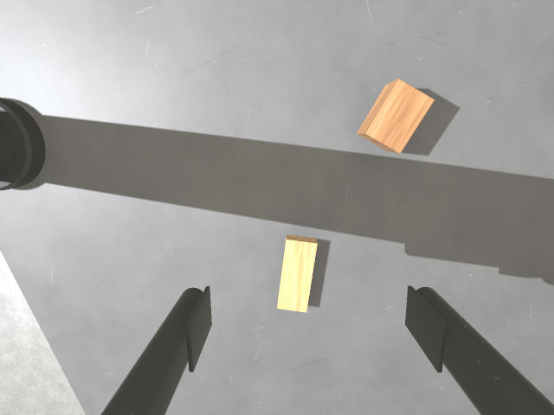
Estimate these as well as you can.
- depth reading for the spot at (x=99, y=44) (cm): 28.8
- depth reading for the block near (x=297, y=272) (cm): 31.2
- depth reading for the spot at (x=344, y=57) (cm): 28.0
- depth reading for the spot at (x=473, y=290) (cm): 32.3
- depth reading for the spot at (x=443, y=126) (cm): 28.8
